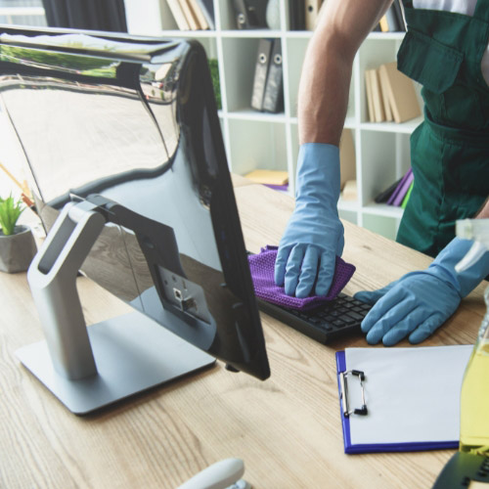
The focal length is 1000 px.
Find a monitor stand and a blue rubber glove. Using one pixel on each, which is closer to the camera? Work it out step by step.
Monitor stand: pixel (98, 344), depth ~ 164.9 cm
Blue rubber glove: pixel (312, 225), depth ~ 190.1 cm
Compare the depths: 164.9 < 190.1
Closer to the camera: monitor stand
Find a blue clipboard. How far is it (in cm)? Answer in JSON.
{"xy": [379, 445], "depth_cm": 136.2}
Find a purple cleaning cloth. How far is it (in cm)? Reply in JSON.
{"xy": [279, 292], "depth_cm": 172.8}
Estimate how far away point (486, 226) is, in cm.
112.8
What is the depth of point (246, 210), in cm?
228.0
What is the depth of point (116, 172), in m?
1.385
